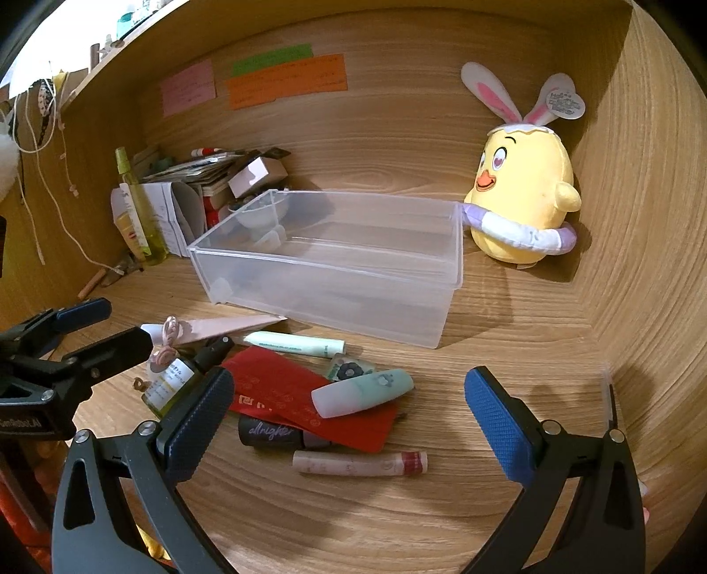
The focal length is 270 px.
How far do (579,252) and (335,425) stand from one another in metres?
0.333

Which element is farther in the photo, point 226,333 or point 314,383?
point 226,333

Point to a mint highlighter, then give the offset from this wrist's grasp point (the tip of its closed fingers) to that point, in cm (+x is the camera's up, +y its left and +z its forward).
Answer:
(363, 393), offset (-2.7, -0.8, 3.3)

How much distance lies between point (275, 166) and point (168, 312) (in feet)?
0.909

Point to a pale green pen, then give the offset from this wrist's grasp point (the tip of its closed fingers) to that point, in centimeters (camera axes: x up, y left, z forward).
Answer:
[294,342], offset (-0.6, 4.7, 9.7)

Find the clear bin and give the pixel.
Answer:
(336, 260)

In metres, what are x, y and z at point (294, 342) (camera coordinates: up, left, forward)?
(-0.043, 0.047, 0.226)

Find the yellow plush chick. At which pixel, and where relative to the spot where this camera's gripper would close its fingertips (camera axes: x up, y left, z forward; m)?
[524, 194], offset (0.138, -0.179, 0.096)

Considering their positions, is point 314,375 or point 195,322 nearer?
point 314,375

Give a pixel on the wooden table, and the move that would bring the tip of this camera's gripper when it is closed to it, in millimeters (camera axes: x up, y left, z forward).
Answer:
(508,317), offset (11, -160, 111)

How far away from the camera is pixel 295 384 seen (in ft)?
0.582

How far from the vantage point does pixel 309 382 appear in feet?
0.594

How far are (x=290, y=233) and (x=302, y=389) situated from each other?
0.272 metres

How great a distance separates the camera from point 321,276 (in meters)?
0.210

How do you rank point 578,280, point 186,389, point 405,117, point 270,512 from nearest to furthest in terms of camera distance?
point 270,512, point 186,389, point 578,280, point 405,117

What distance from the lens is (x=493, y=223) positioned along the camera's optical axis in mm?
241

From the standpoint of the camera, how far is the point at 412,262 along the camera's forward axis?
12.80 inches

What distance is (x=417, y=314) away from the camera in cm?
20.3

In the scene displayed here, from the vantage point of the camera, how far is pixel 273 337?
230 mm

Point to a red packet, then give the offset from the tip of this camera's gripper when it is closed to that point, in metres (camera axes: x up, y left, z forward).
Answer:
(283, 389), offset (-0.028, 0.045, 0.041)

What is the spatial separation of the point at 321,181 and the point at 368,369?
343 millimetres

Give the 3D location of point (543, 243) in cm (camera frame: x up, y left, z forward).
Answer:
(4.8, -19.0, 21.4)

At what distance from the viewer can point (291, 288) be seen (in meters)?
0.233
